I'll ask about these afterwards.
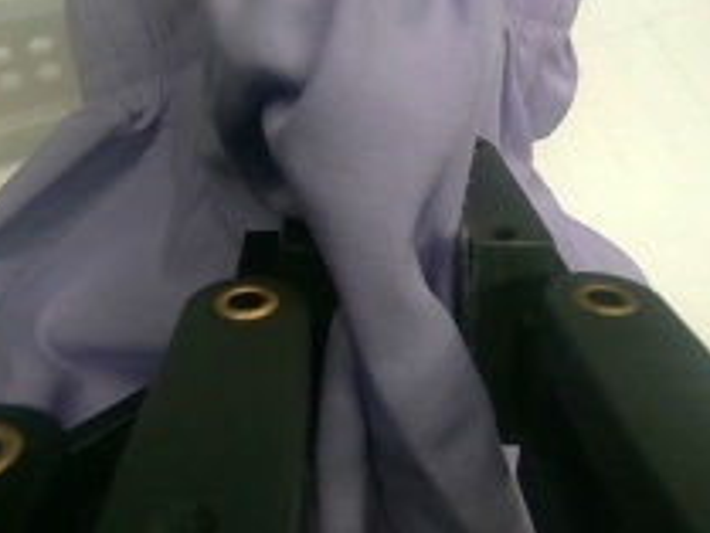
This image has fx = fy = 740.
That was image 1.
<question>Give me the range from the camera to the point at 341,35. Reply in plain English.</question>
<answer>The distance between the camera and the point at 341,35 comes out to 8.3 cm.</answer>
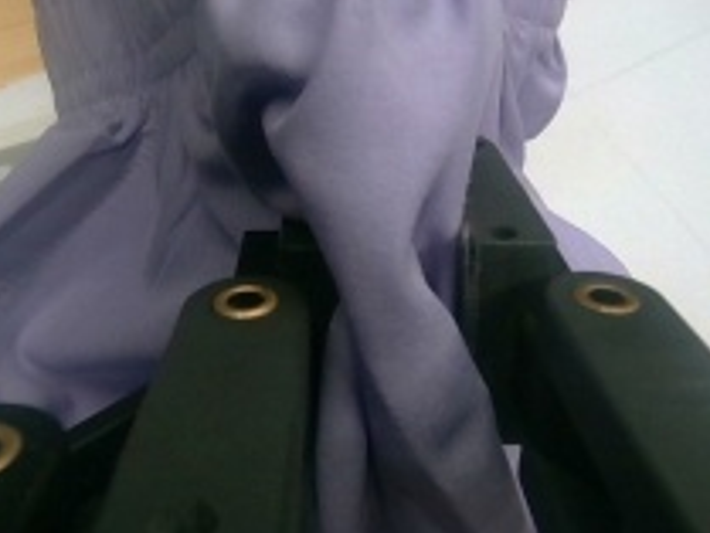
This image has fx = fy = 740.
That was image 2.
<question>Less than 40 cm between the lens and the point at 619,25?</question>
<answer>Nope</answer>
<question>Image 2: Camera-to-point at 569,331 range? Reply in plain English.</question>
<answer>The range from the camera to the point at 569,331 is 7.5 cm.</answer>
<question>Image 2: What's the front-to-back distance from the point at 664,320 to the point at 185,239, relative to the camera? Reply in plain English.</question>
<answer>The depth of the point at 185,239 exceeds that of the point at 664,320 by 3.9 cm.</answer>
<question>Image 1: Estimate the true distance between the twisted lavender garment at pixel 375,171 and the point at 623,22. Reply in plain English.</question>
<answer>The distance from the twisted lavender garment at pixel 375,171 to the point at 623,22 is 34.7 cm.</answer>
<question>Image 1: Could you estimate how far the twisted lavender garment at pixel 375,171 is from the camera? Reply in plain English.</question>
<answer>Along the camera's viewing axis, the twisted lavender garment at pixel 375,171 is 7.9 cm out.</answer>
